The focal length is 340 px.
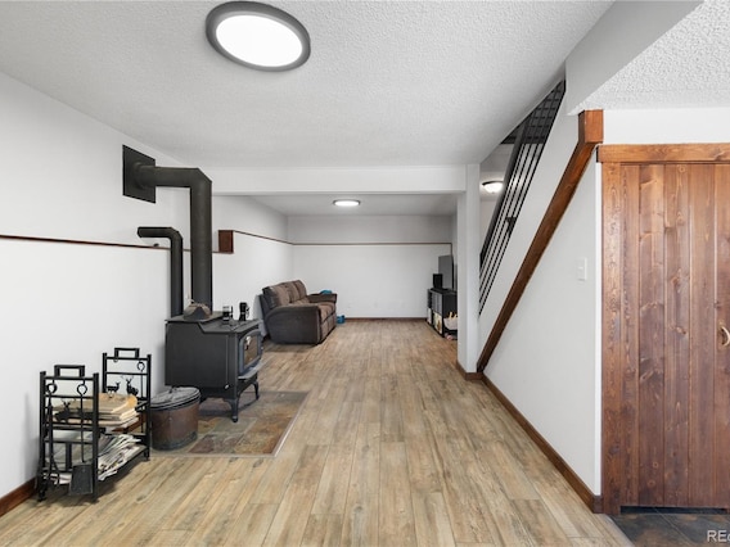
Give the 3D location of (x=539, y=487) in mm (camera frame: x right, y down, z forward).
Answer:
(1030, 1260, 1944)

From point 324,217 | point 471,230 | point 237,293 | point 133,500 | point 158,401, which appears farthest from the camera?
point 324,217

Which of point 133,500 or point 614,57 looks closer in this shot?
point 614,57

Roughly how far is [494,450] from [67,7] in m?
3.31

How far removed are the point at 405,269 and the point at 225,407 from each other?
557cm

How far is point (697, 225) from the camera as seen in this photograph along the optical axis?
66.3 inches

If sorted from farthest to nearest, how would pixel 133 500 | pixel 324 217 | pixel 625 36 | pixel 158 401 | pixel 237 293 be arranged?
pixel 324 217 → pixel 237 293 → pixel 158 401 → pixel 133 500 → pixel 625 36

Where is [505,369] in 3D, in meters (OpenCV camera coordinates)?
(1.31, 0.89, 3.08)

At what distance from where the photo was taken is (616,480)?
5.67ft

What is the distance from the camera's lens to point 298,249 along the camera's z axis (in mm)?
8281

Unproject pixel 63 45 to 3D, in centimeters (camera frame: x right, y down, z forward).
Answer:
(-145, -111, 170)

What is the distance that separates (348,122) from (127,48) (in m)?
1.34

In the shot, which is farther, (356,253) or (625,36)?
(356,253)

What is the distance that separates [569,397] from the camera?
1975 mm

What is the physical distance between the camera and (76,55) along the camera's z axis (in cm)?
178

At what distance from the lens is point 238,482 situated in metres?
2.10

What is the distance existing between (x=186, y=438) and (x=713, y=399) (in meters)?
3.30

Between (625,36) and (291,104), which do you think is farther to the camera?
(291,104)

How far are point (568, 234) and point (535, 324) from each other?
2.54 feet

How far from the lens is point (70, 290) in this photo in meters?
2.29

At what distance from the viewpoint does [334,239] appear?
27.0 ft

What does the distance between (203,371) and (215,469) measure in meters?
0.88

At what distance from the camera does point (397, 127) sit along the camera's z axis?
2631mm
